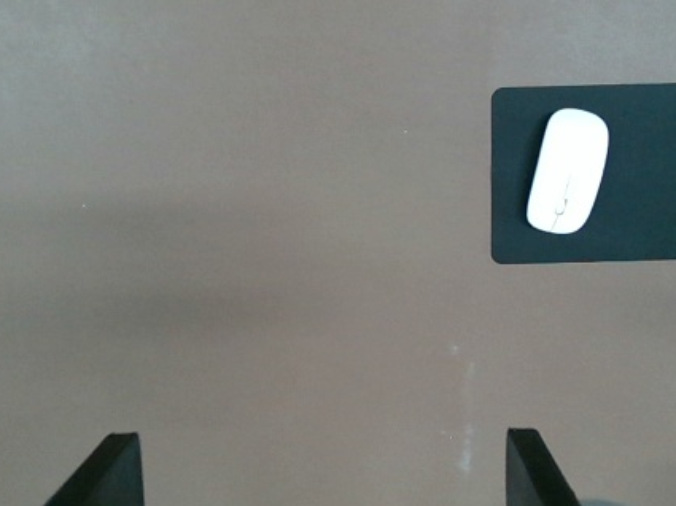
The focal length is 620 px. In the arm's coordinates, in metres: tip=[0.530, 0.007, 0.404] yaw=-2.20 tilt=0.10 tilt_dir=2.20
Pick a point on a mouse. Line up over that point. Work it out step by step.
Mouse: pixel (574, 145)
Where the gripper would land: (368, 192)
Offset right in the picture ≈ 0.185 m
Offset up in the picture ≈ 0.042 m
Picture right, in the arm's axes = (cos(yaw), sin(yaw)) = (cos(-2.20), sin(-2.20)) = (-0.589, -0.808)
Picture up, in the arm's axes = (-sin(yaw), cos(yaw)) = (0.808, -0.589)
Move = offset right * picture right + offset up * picture up = 0.185 * (-0.589, -0.808) + 0.042 * (0.808, -0.589) = (-0.075, -0.174) m
New position = tip + move = (0.530, 0.007) + (-0.075, -0.174) = (0.455, -0.167) m
Length of the move = sqrt((-0.075)^2 + (-0.174)^2) = 0.189 m
Lined up already (within 0.02 m)? 0.189 >= 0.02, so no
